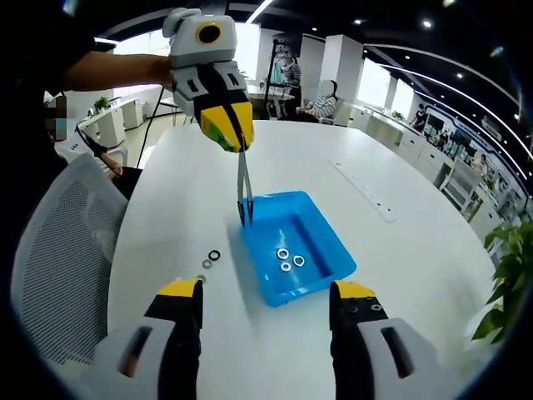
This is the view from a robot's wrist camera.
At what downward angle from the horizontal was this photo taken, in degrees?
40°.
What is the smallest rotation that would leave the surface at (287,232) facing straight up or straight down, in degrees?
0°.
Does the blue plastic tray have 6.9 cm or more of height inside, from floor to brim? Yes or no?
No.
